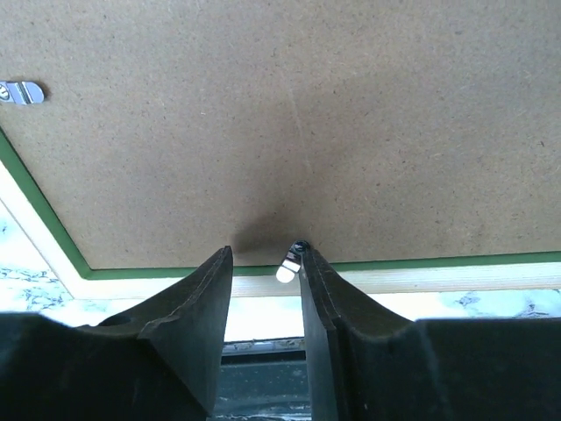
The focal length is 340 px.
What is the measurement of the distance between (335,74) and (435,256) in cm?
9.6

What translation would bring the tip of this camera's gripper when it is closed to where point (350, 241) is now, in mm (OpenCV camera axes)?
(38, -6, 11)

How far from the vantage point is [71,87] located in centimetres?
12.8

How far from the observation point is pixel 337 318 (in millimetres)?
74

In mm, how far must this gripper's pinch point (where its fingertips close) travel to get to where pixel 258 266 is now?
29

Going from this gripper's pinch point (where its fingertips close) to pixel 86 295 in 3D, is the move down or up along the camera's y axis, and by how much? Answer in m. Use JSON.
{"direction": "down", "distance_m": 0.027}

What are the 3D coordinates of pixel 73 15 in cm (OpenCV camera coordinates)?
(-7.0, -6.6, 11.3)

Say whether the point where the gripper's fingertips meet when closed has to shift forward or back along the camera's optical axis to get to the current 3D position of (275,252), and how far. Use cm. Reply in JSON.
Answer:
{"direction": "forward", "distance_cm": 1.9}

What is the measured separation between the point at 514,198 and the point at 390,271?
0.197ft

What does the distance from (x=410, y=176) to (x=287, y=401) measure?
8.08 inches

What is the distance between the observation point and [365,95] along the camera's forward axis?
12.0 centimetres

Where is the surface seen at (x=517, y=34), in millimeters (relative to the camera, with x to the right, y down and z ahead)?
(72, -55, 105)

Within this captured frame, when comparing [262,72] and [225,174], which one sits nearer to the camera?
[262,72]

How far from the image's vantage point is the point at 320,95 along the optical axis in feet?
0.397

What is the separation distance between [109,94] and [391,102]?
0.341 ft

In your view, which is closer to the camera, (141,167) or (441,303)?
(141,167)

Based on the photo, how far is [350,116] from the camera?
0.409 feet

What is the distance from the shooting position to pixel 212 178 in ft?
0.479

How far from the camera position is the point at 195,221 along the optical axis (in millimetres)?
161

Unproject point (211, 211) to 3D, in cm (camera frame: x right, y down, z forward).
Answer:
(-3.2, -0.1, 15.7)

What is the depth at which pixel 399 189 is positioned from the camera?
0.462 ft

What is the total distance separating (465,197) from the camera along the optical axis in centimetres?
14.0

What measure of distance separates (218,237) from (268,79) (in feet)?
0.258

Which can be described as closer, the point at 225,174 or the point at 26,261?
the point at 225,174

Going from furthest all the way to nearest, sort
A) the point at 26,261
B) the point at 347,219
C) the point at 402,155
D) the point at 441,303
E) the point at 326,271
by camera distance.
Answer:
the point at 26,261 > the point at 441,303 > the point at 347,219 > the point at 402,155 > the point at 326,271

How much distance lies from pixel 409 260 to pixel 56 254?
179mm

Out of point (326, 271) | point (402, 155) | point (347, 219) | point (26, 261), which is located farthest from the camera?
point (26, 261)
